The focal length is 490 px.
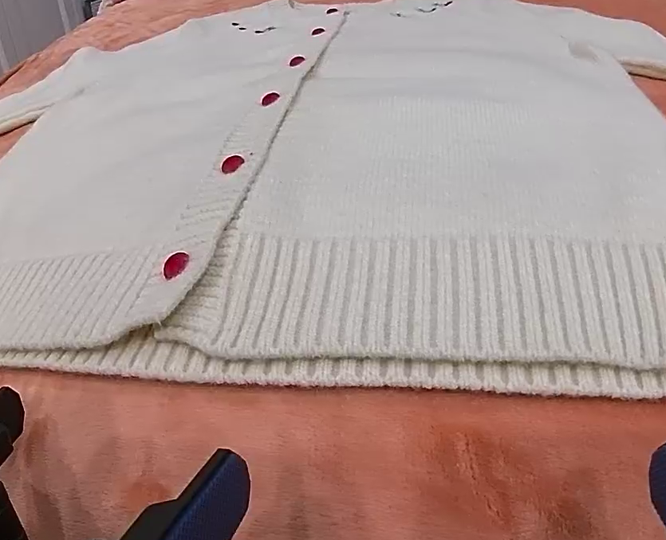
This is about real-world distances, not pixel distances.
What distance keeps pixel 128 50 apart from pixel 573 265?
549 mm

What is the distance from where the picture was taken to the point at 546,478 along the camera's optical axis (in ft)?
0.390

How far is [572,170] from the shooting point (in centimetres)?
20.4

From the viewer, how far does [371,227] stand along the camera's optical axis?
0.633ft

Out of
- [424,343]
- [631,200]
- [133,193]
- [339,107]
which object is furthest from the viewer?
[339,107]

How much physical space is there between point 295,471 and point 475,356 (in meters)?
0.064

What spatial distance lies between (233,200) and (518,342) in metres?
0.135

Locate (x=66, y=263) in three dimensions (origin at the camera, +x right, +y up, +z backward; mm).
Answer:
(-132, 5, -214)

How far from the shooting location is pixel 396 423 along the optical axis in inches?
5.59

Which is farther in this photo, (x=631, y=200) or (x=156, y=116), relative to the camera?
(x=156, y=116)

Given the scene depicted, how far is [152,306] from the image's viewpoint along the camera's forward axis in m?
0.169

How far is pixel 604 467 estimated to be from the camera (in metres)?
0.117

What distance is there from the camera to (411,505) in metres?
0.122

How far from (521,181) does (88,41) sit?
78.5 cm

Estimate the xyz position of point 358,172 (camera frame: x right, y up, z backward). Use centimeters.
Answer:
(1.1, 4.5, -22.5)

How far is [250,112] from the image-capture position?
0.951 ft

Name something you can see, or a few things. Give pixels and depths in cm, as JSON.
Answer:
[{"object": "orange blanket", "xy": [447, 505], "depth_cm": 12.0}]

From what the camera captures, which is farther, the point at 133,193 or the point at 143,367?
the point at 133,193
